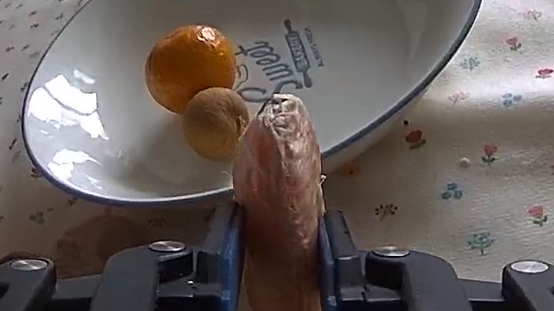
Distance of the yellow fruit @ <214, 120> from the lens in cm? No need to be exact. Approximately 24 centimetres.
